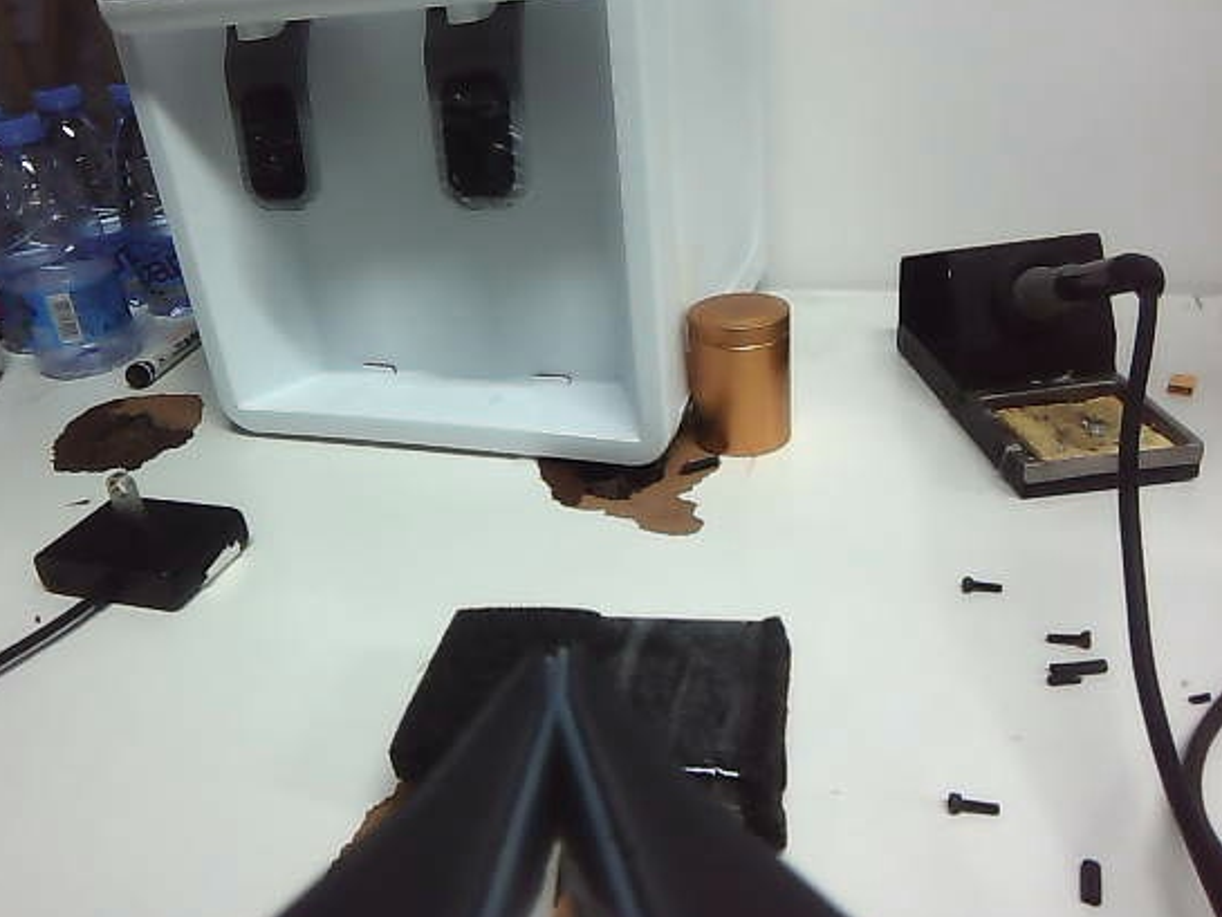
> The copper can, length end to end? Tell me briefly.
About 0.074 m.
